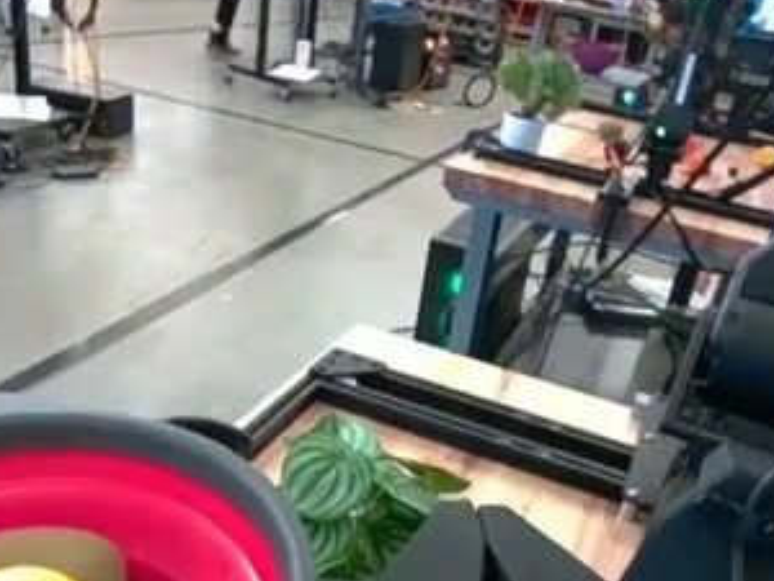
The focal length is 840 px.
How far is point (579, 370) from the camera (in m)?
2.628
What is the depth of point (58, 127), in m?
4.070
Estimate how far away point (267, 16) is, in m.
5.749
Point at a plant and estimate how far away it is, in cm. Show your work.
Position in the image: (537, 73)
Endpoints: (501, 83), (581, 83)
Apparent span = 581 - 501 = 80 px
Real span ≈ 18.2 cm
Depth = focal length * real span / apparent span = 840 * 18.2 / 80 = 191.1 cm
